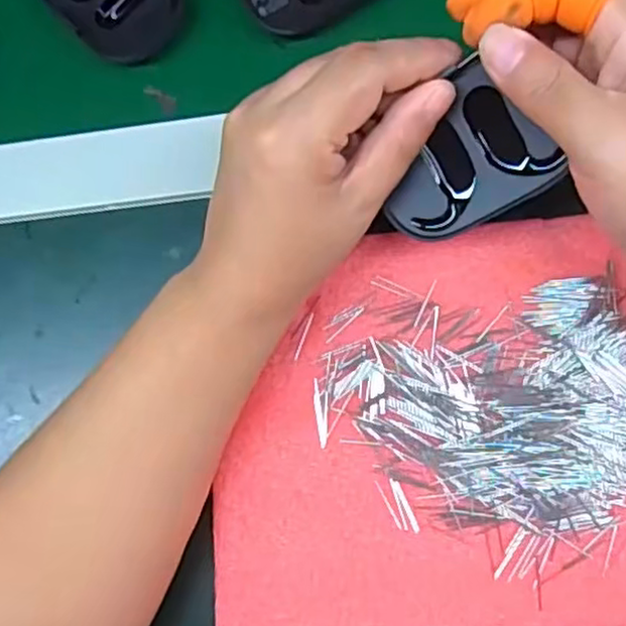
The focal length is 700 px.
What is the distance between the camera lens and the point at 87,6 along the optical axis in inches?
15.10

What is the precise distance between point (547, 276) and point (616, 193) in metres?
0.089

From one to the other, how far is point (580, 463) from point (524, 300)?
0.080 m

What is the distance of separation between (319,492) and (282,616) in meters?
0.061

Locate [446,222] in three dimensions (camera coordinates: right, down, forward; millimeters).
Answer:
(57, -38, 294)

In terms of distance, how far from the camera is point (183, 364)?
0.957 feet

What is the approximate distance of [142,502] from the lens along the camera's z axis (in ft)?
0.980

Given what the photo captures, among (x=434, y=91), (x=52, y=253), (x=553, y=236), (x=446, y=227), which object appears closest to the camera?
(x=434, y=91)

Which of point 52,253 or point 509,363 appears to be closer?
point 509,363

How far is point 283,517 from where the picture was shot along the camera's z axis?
33.5 centimetres

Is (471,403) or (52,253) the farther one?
(52,253)

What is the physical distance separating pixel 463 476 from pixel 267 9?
10.00 inches

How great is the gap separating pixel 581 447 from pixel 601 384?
31 mm

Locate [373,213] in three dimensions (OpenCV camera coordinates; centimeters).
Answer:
(2.6, -4.1, 28.9)

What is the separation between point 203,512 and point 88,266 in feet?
0.470

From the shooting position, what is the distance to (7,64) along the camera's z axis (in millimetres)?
408

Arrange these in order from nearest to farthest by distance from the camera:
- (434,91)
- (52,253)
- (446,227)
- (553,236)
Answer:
(434,91) < (446,227) < (553,236) < (52,253)

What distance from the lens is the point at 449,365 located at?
1.069ft

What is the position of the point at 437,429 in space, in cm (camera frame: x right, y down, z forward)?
(6.0, 5.6, 32.4)

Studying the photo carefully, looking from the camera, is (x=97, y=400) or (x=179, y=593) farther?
(x=179, y=593)

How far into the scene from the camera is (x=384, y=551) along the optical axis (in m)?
0.325

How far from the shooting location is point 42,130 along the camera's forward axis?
42.5 cm

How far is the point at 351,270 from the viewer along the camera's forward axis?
342 mm
